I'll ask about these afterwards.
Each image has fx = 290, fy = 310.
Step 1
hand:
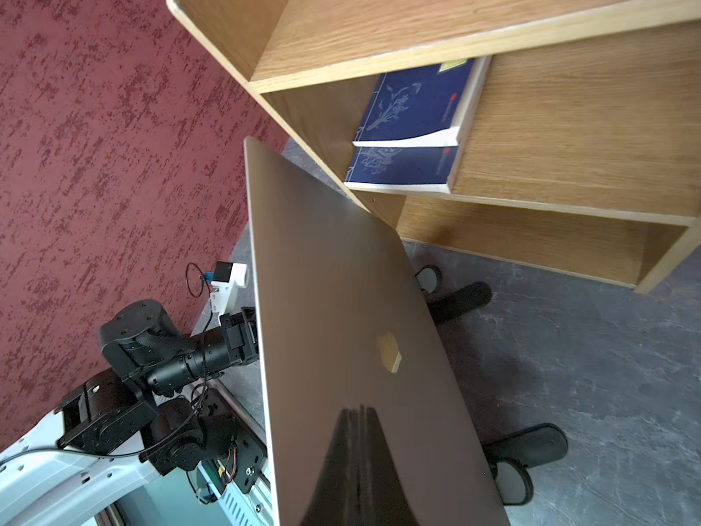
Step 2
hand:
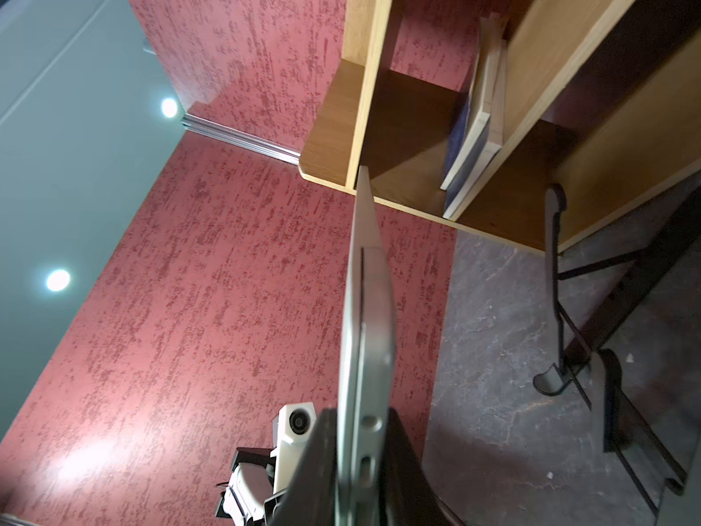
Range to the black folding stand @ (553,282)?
Approx. 12.2 inches.
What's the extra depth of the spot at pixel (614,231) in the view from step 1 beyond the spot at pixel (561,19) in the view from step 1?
Approx. 8.5 inches.
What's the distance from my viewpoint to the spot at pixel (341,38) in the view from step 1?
Approx. 7.6 inches.
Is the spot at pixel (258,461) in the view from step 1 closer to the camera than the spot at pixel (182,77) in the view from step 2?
Yes.
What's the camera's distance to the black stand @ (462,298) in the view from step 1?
Approx. 16.3 inches.
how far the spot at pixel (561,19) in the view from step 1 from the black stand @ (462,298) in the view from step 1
Approx. 13.2 inches.
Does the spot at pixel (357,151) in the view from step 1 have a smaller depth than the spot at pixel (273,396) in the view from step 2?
Yes.
